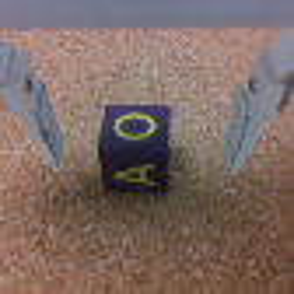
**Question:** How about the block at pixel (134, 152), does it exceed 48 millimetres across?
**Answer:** No.

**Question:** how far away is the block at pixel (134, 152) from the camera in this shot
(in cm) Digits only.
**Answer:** 18

